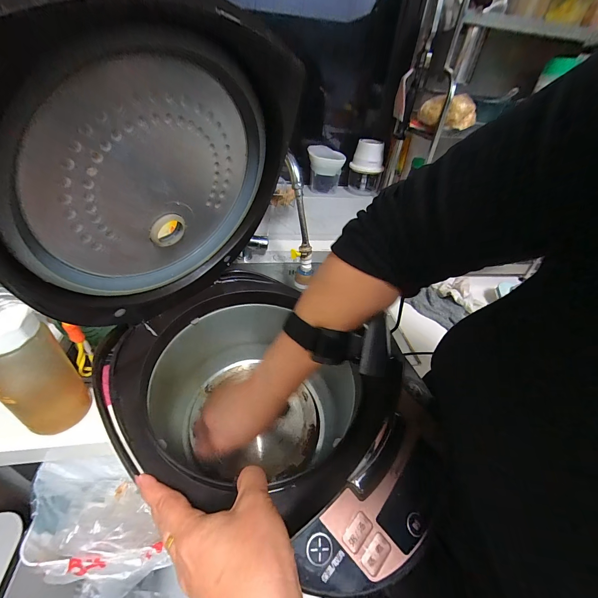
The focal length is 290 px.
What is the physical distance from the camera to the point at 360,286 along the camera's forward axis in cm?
26.6

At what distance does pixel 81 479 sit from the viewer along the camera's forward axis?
47.6cm

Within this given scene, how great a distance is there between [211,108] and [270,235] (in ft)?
2.178

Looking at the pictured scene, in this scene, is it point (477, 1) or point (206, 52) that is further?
point (477, 1)

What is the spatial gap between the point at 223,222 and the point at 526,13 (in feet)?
2.683

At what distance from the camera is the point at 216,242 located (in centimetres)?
35.7

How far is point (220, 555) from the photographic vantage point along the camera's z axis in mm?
166

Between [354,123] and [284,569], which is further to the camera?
[354,123]

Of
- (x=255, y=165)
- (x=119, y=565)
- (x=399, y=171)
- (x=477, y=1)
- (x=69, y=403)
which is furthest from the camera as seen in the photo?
(x=399, y=171)

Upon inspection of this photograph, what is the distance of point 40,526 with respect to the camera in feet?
1.236

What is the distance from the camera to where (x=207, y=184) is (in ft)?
0.969

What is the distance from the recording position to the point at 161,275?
324mm

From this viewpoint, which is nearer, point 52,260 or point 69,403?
point 52,260

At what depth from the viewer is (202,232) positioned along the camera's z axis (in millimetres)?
334

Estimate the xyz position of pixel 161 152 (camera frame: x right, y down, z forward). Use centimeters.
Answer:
(-11.3, -12.0, 23.6)

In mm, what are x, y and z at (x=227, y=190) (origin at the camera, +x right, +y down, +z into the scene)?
(-80, -121, 322)

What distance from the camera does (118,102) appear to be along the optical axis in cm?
18.7

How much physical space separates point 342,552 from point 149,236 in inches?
12.07

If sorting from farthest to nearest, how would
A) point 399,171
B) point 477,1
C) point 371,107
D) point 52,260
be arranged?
point 371,107 → point 399,171 → point 477,1 → point 52,260

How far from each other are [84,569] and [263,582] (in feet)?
1.151

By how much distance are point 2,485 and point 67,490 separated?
83 millimetres

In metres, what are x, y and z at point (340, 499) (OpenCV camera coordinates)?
(0.030, 0.145, 0.208)

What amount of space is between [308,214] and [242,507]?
822 millimetres
